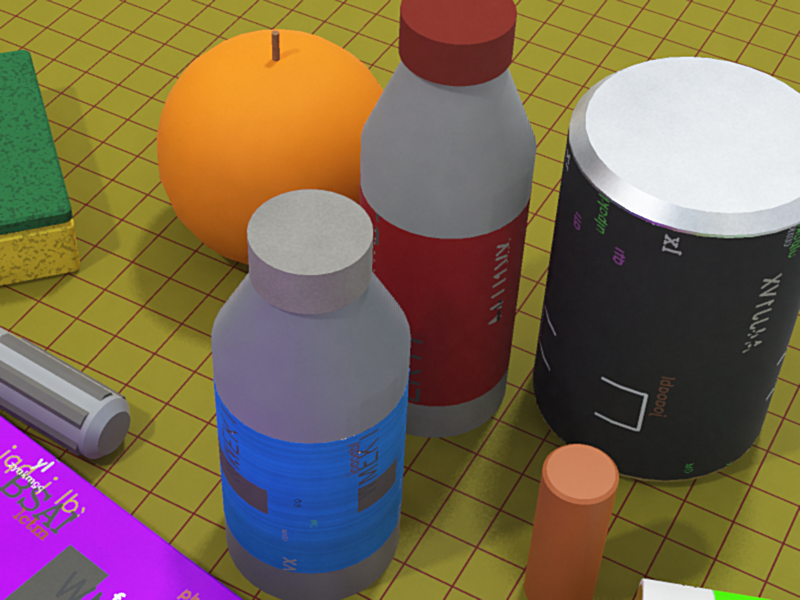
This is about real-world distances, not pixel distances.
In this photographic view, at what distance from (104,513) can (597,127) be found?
0.17 meters

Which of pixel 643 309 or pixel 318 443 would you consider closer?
pixel 318 443

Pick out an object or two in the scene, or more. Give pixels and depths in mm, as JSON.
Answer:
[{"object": "cylinder", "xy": [570, 523], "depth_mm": 399}, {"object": "can", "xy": [672, 266], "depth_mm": 399}]

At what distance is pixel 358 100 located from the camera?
0.49m

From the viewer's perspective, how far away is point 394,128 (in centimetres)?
40.5

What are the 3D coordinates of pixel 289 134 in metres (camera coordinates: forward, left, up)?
(0.474, 0.034, 0.051)

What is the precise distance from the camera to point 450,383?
458 mm

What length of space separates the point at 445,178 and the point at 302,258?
0.06 metres

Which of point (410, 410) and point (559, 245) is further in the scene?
point (410, 410)

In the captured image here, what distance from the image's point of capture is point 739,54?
62.3 cm

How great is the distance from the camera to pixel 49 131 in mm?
528

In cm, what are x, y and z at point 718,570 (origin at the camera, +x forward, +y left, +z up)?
(44.5, -9.3, -7.9)

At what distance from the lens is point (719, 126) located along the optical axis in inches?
16.27

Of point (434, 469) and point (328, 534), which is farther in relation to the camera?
point (434, 469)

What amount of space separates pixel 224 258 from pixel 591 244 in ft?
0.53

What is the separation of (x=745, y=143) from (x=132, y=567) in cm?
19.9

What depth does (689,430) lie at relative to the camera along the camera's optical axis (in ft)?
1.46

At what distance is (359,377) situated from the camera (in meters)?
0.37
